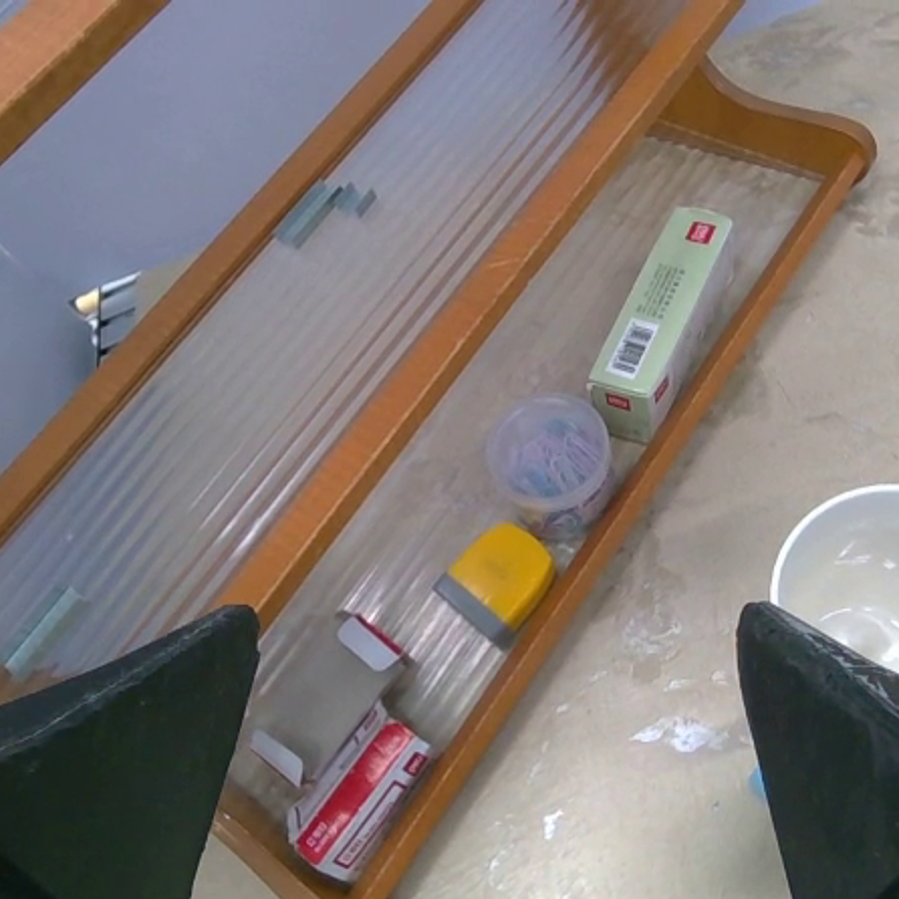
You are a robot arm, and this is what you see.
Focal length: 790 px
**Question:** What is the projected distance from the fingertips to the green box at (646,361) along the approach direction?
**Answer:** Roughly 0.222 metres.

**Question:** The green box on the left side of the tool? Yes or no?
**Answer:** No.

**Question:** By how much should the gripper move forward to bring its tips level with the wooden rack at (750,125)?
**Answer:** Roughly 0.398 metres.

